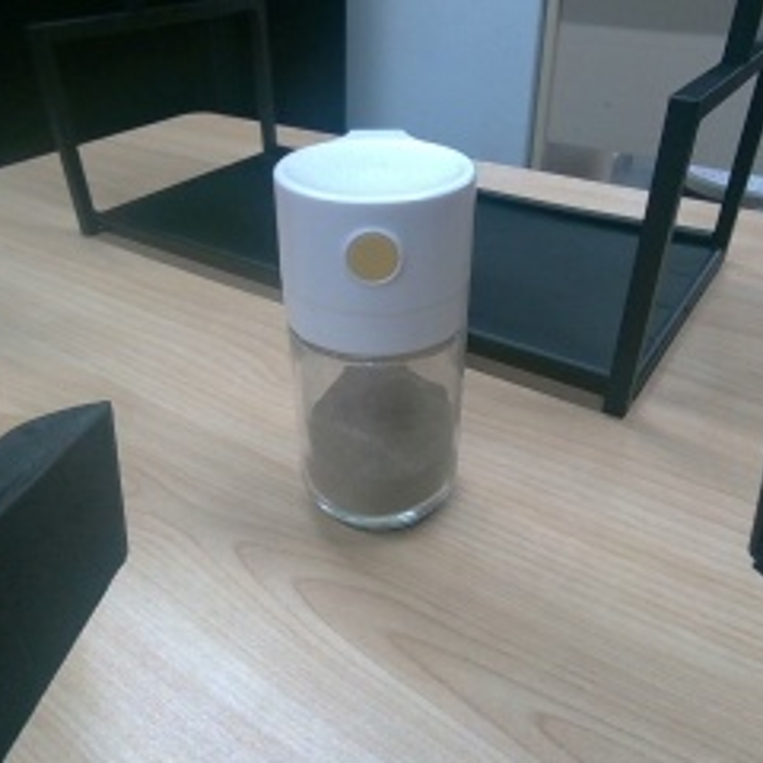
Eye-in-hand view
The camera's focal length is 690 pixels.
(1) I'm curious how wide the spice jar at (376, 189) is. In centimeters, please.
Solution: ~5.9 cm
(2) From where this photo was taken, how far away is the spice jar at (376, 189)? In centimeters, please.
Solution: ~20.5 cm
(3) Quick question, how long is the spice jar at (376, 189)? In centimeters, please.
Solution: ~14.8 cm
